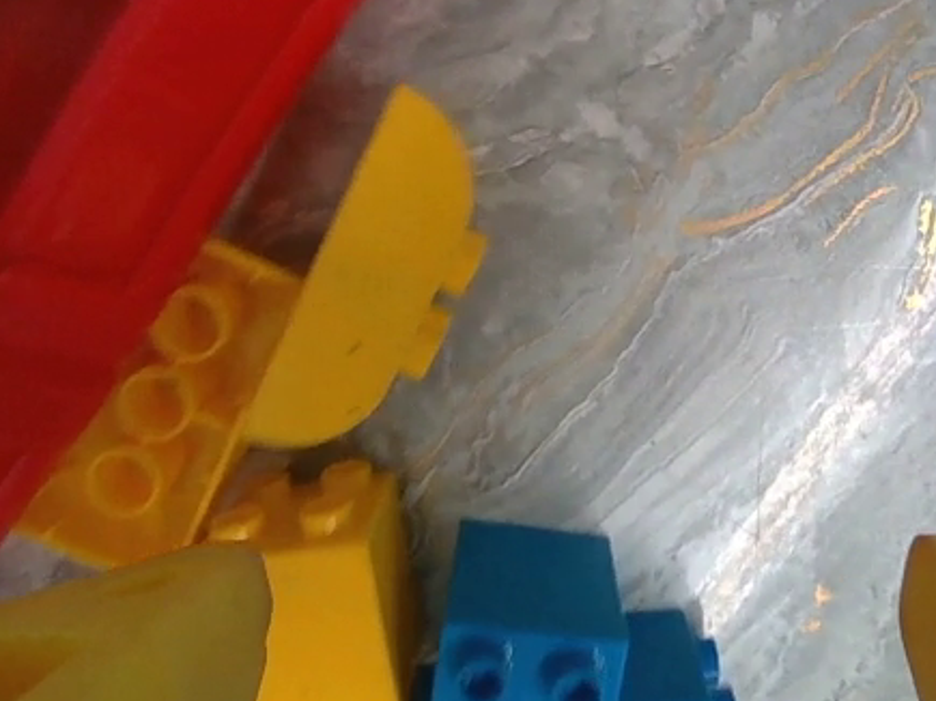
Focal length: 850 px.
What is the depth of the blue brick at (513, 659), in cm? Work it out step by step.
Actual size: about 3.1 cm
Edges: (440, 650), (621, 674)
Apparent size = sqrt((621 - 440)^2 + (674 - 650)^2) = 183 px
Distance from the camera = focal length * actual size / apparent size = 850 * 3.1 / 183 = 14.4 cm
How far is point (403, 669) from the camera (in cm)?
15.5
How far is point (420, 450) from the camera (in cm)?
17.4
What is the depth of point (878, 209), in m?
0.17
